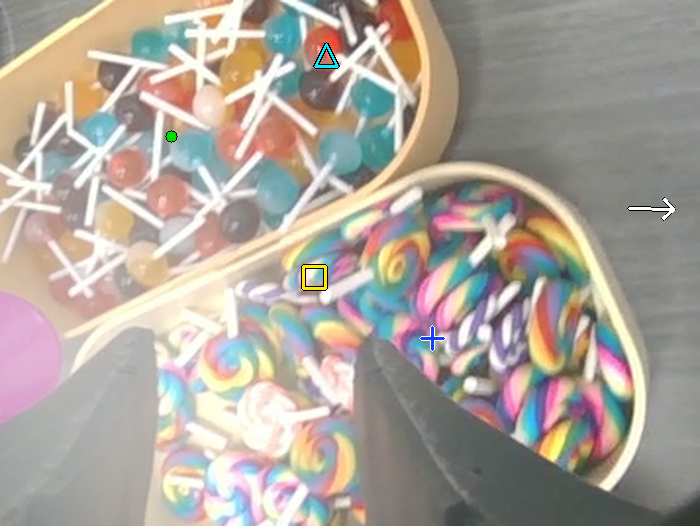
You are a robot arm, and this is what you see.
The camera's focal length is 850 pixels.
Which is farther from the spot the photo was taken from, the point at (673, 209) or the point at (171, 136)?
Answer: the point at (171, 136)
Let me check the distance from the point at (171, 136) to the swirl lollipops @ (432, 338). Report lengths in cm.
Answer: 11.9 cm
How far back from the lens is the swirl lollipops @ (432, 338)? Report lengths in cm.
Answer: 25.8 cm
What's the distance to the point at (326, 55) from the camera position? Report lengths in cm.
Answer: 27.9 cm
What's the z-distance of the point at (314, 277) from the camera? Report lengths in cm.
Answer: 26.4 cm
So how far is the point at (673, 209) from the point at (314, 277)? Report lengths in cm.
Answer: 10.8 cm
